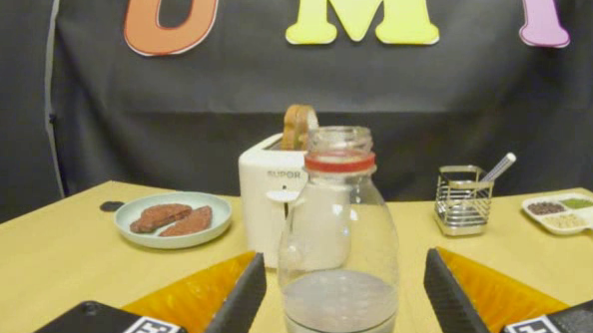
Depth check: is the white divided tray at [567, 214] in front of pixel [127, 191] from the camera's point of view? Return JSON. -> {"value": true}
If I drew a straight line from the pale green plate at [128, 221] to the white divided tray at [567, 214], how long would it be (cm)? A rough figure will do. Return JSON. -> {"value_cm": 70}
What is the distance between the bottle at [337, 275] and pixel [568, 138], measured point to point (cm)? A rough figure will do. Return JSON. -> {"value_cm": 78}
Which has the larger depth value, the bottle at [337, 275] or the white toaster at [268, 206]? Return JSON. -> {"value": "white toaster"}
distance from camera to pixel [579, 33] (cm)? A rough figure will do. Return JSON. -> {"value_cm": 52}
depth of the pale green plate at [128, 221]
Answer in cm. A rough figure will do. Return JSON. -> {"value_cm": 48}
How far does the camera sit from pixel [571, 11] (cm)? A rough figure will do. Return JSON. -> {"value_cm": 51}
